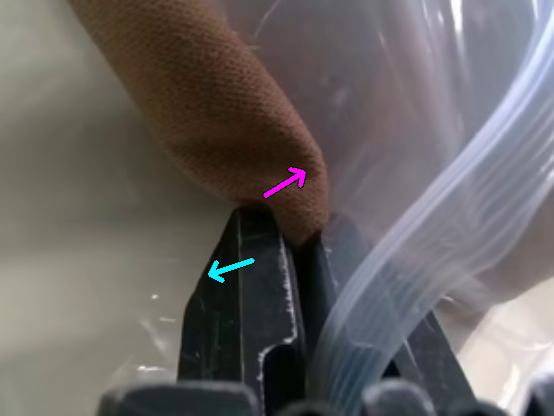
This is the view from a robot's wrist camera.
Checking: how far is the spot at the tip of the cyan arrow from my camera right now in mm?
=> 74 mm.
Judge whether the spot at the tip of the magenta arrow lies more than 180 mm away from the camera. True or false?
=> False.
